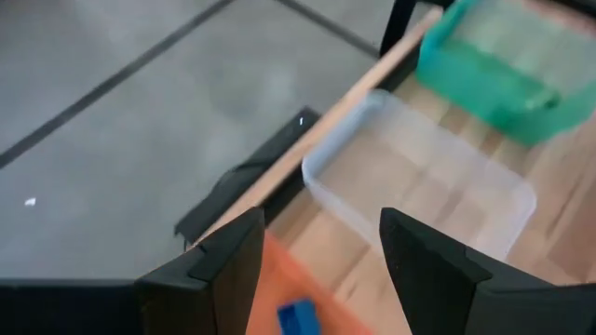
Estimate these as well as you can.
How far is the orange bin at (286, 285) from where the fingertips are in centimeters? A rough figure will do. Write numbers in words.
Twenty-one centimetres.

